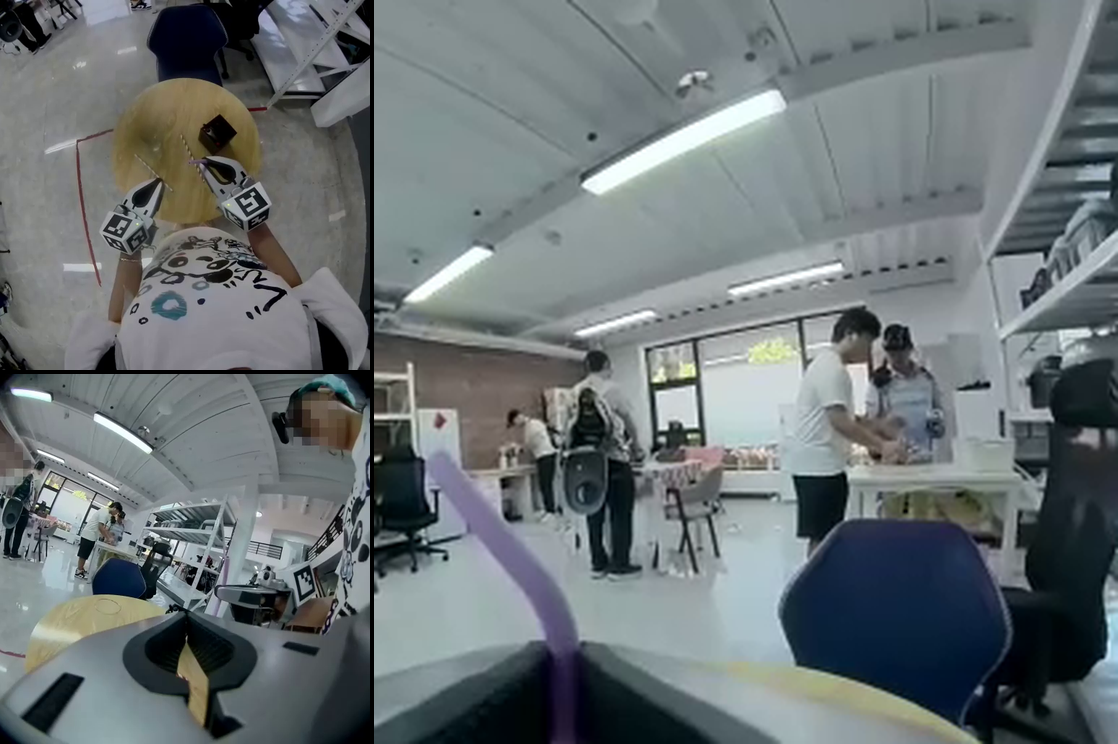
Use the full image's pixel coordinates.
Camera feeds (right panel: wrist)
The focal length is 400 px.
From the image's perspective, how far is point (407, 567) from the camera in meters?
2.334

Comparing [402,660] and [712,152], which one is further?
[712,152]

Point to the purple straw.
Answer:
[519, 554]

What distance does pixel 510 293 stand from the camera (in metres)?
4.350

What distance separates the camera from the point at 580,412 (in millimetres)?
2753

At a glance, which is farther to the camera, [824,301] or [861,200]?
[824,301]

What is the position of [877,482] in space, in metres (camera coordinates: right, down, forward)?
(0.680, 0.526, 2.111)

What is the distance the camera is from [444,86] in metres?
1.555

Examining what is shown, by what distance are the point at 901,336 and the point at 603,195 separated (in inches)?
93.83

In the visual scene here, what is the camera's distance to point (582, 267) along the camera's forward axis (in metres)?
4.218

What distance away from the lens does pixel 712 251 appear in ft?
14.948

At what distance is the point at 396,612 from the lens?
61.69 inches

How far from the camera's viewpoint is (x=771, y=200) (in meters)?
3.775

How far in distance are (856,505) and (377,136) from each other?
3.417 m

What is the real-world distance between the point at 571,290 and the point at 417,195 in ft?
8.603

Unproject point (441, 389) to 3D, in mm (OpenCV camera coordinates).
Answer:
(-3725, 96, 4062)

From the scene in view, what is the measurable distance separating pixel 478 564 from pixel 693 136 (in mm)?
3630

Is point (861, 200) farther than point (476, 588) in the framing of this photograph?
Yes
